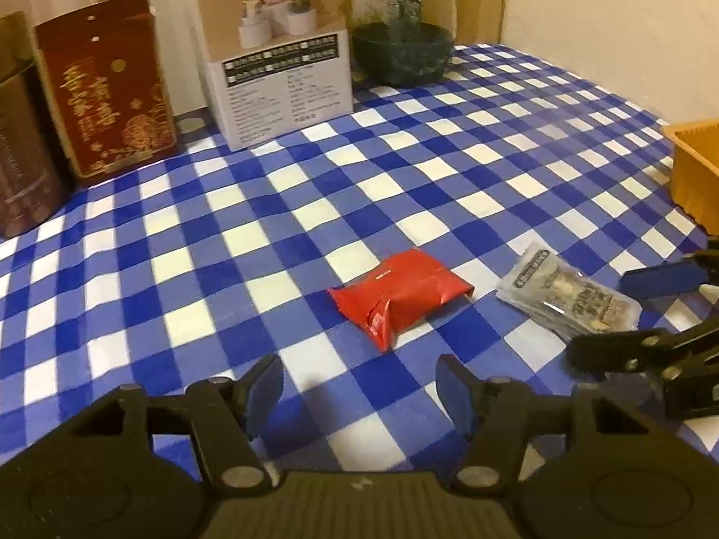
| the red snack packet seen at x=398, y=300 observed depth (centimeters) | 21 |
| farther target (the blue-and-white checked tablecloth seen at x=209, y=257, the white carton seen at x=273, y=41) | white carton |
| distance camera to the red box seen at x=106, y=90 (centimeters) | 28 |
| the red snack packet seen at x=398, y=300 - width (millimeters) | 38 |
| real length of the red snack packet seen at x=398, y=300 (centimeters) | 6 |
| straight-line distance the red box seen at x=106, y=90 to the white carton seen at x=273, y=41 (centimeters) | 16 |
